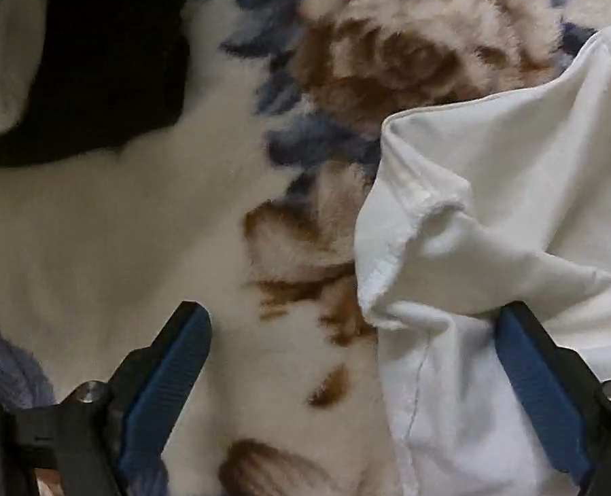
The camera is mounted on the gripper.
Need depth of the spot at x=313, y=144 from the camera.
The scene depth at the spot at x=313, y=144 is 15.7cm.
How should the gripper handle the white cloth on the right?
It should pinch a raised fold of the cloth gently and lift slowly, taking care not to catch the material underneath.
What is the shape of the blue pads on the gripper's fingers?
The blue pads are elongated, with rounded upper ends.
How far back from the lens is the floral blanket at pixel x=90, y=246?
The z-distance from the camera to the floral blanket at pixel x=90, y=246 is 16.7cm.
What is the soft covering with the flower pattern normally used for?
It is normally used to provide warmth and comfort, typically on a bed.
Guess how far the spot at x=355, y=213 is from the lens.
The spot at x=355, y=213 lies at roughly 15.2cm from the camera.
